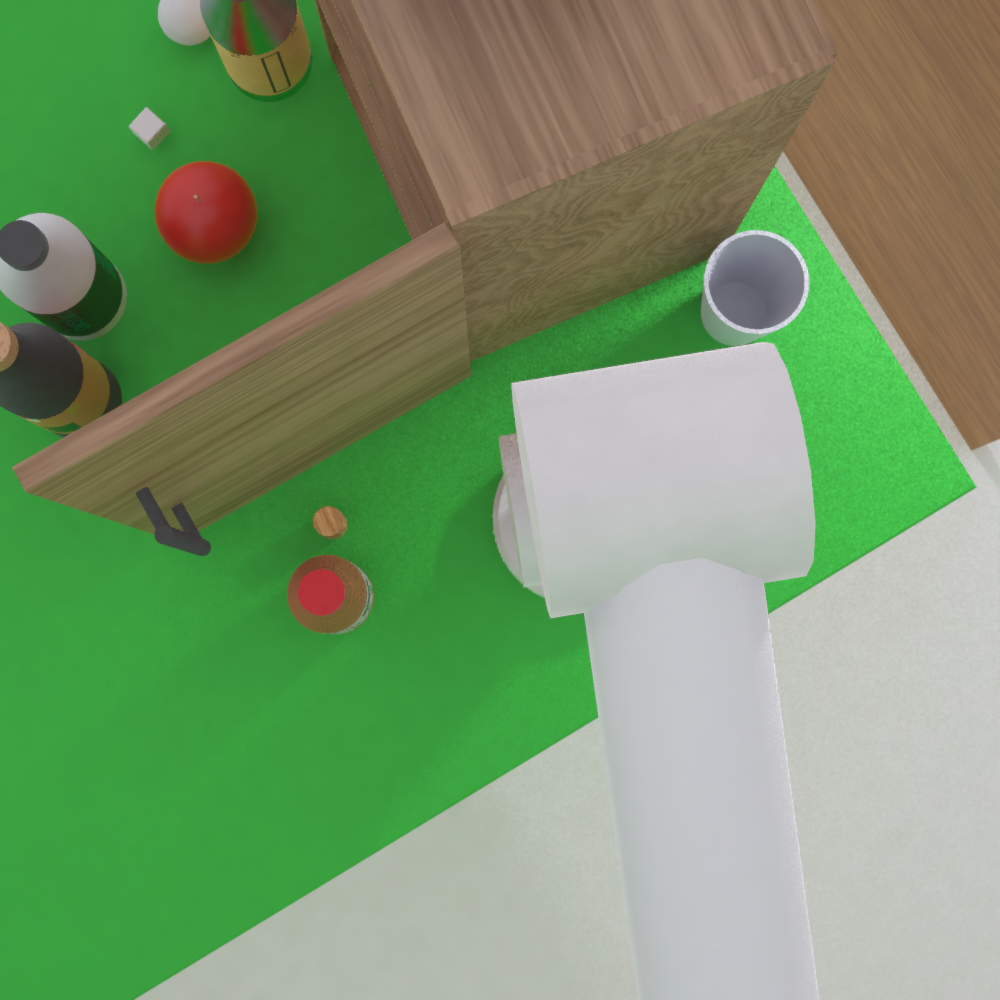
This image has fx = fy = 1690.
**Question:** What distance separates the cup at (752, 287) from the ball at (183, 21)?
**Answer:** around 0.5 metres

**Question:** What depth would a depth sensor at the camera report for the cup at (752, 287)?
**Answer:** around 1.2 metres

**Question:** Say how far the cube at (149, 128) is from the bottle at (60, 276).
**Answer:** around 0.2 metres

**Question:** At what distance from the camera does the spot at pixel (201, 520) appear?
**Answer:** around 1.2 metres

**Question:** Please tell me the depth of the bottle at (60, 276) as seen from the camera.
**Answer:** around 1.1 metres

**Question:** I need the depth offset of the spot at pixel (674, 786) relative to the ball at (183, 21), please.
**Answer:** around -0.6 metres

